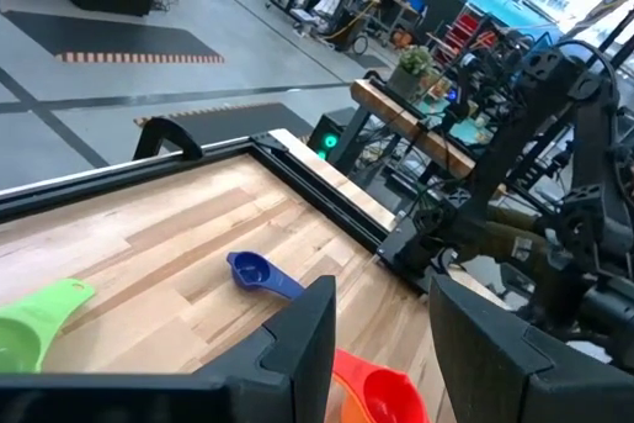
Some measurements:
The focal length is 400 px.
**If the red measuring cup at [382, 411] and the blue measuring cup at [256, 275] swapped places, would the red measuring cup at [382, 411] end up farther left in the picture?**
Yes

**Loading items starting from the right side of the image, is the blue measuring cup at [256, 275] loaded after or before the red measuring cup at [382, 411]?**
After

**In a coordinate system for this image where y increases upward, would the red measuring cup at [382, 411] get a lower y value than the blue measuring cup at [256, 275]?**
Yes

